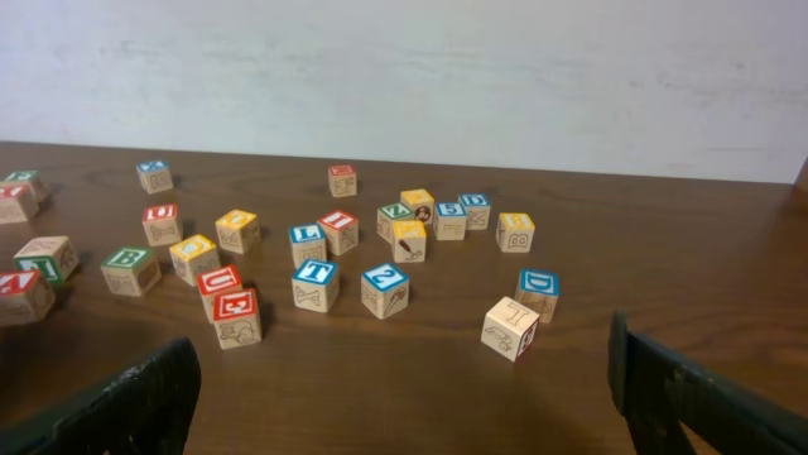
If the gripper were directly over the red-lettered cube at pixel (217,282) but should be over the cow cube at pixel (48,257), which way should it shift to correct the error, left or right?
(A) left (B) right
(A)
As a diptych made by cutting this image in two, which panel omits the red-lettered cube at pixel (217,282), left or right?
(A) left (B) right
(B)
